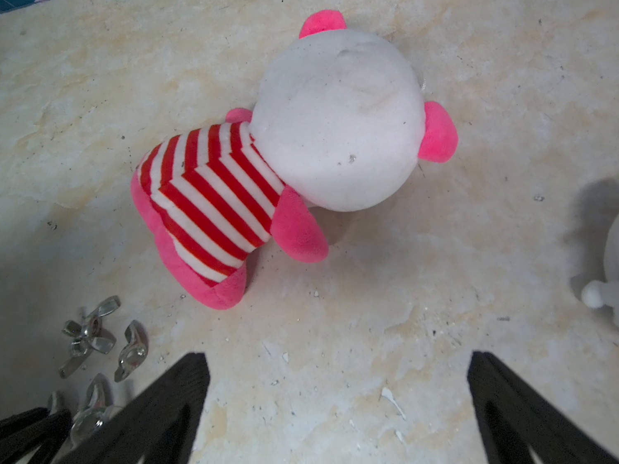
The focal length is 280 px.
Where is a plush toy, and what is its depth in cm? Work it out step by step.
Pixel: (340, 130)
Edge pixels: (163, 260), (409, 64)
Apparent size = sqrt((409 - 163)^2 + (260 - 64)^2) = 315 px
Real size ≈ 17.3 cm
Distance = focal length * real size / apparent size = 280 * 17.3 / 315 = 15.4 cm
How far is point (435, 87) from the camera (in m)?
0.237
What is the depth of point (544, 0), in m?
0.253
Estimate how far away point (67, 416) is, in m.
0.182
